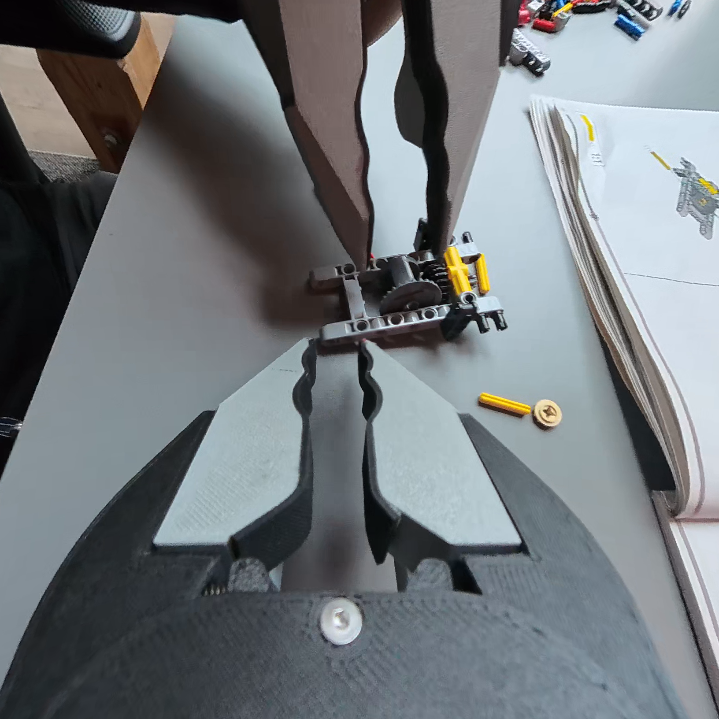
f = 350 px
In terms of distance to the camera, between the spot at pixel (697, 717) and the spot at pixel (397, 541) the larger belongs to the spot at pixel (697, 717).
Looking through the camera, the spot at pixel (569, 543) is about 65 mm away.
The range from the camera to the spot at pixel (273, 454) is 80 mm.
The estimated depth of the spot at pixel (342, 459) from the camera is 151 mm.
